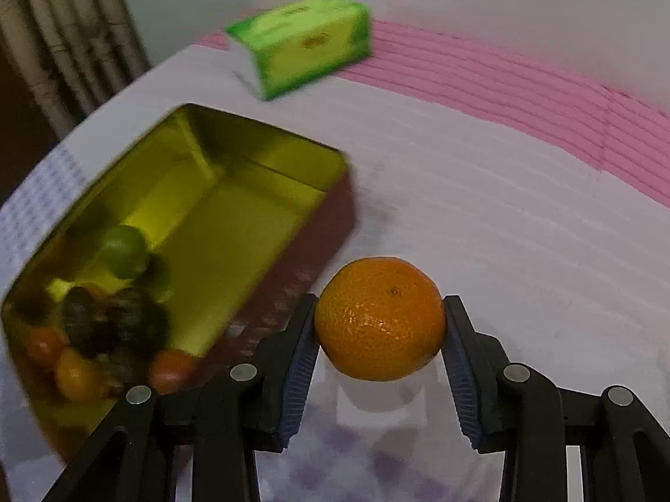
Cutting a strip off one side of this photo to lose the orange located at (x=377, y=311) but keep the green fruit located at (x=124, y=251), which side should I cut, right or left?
Right.

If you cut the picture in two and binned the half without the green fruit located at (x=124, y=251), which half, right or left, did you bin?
Right.

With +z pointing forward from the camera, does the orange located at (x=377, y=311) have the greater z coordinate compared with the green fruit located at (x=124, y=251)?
No.

